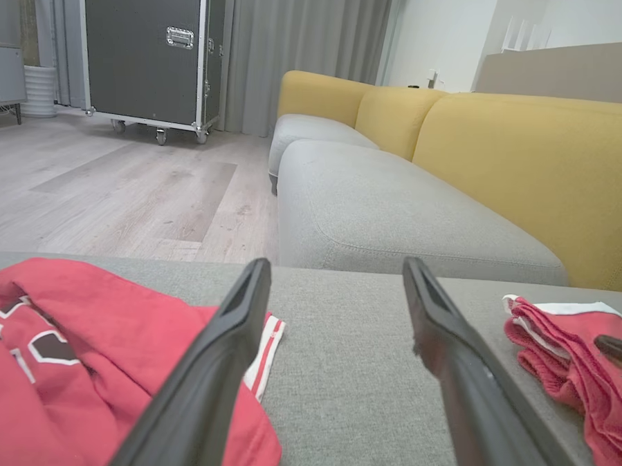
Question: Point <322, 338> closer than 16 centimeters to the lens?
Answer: no

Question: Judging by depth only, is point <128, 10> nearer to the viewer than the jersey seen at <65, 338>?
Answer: no

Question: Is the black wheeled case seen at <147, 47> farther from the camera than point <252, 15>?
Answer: no

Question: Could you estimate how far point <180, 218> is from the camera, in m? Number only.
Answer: 1.360

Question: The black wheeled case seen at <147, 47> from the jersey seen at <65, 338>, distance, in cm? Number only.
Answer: 247.7

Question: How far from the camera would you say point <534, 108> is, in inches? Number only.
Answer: 35.9

